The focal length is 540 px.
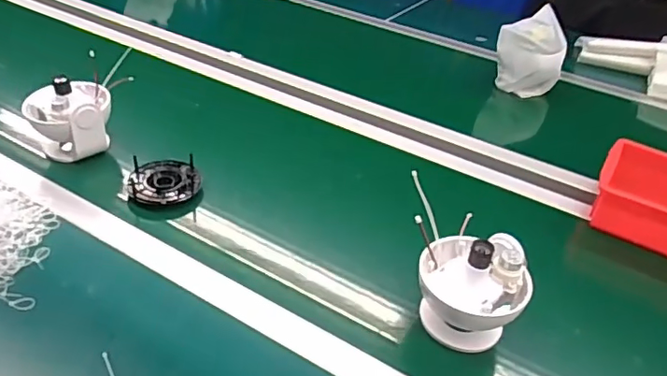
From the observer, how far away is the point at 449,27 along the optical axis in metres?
2.253

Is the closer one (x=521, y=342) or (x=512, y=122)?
(x=521, y=342)

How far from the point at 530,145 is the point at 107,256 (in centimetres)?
108.9

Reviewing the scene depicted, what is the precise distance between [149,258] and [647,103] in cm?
103.3

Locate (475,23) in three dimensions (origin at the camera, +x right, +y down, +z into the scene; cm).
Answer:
(59.5, -68.5, 226.3)

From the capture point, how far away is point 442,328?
1.973 ft

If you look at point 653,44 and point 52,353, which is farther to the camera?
point 653,44

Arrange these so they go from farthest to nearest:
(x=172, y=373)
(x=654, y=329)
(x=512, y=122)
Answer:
(x=512, y=122), (x=654, y=329), (x=172, y=373)

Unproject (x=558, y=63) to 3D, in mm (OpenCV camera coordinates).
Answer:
(425, -236, 1025)

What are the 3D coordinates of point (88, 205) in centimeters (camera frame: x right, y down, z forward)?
(-32.4, 2.3, 71.5)

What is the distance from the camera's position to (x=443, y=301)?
0.552 metres

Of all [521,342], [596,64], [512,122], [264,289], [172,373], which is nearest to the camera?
[172,373]

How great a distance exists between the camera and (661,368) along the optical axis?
2.524 feet

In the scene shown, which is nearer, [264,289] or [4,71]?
[264,289]

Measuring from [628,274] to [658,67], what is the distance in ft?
1.883

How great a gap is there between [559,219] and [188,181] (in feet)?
1.805

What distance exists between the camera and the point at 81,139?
76.9 cm

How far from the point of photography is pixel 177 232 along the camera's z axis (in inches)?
27.71

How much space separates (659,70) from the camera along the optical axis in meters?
1.104

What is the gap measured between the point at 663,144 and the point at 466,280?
0.803 metres

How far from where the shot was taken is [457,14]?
7.348 ft

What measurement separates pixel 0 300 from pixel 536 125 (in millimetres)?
985

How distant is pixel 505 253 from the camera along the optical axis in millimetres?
566
